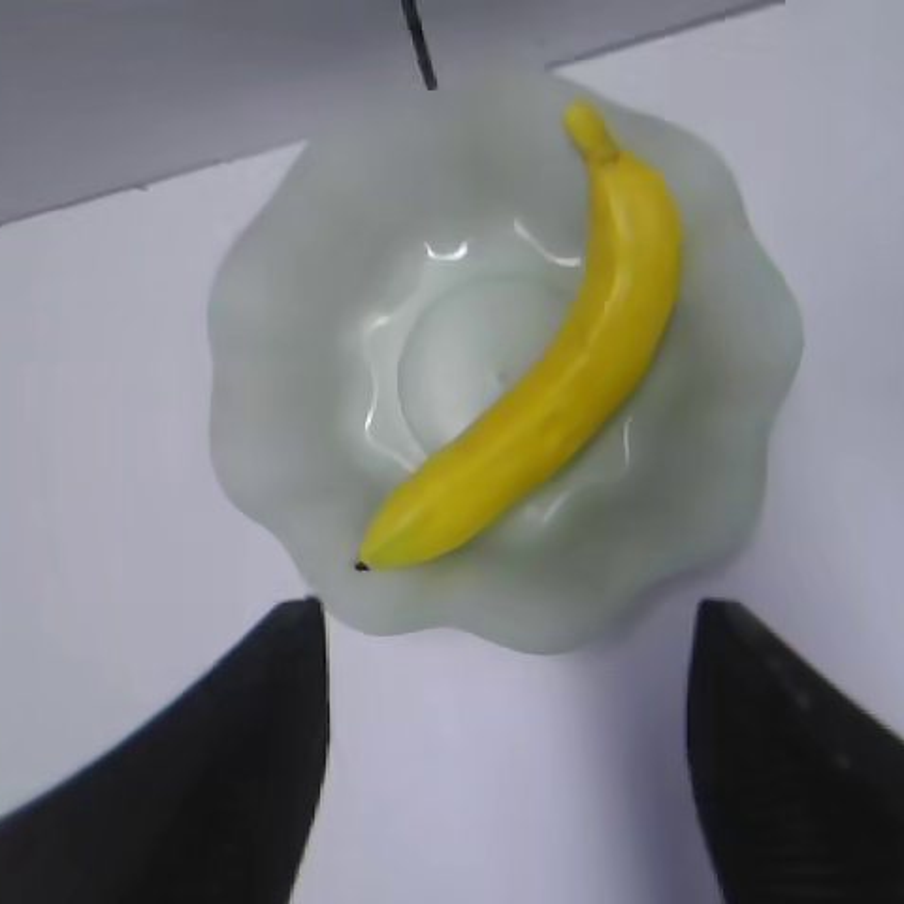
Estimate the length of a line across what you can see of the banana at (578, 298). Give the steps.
Actual span ≈ 15.2 cm
Opposite edges: (463, 543), (642, 163)
Span in the image = √((642 - 463)² + (543 - 163)²) = 420 px
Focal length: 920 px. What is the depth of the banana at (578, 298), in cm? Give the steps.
Depth = focal length · actual span / span in the image = 920 · 15.2 / 420 = 33.3 cm
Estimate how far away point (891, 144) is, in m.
0.378
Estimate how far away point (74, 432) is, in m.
0.393
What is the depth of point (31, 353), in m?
0.399
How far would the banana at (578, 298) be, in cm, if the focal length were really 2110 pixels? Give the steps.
Depth = focal length · actual span / span in the image = 2110 · 15.2 / 420 = 76.4 cm
